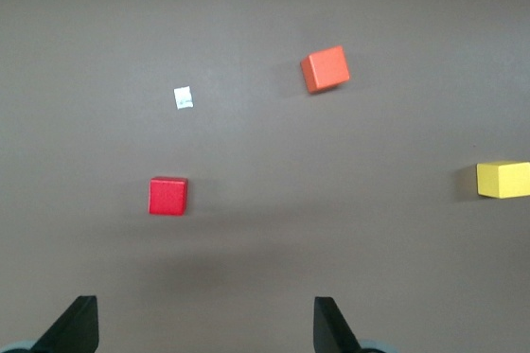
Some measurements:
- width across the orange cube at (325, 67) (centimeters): 6.2
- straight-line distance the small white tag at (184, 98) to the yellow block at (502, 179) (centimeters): 48.6
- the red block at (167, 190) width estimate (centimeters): 5.0
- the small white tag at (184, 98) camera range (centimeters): 55.2
